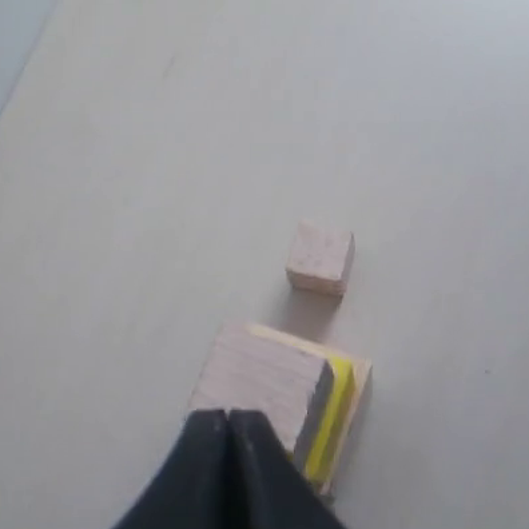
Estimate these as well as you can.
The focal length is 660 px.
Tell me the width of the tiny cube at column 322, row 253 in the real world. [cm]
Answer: about 4.3 cm
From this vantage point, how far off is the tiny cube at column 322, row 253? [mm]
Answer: about 449 mm
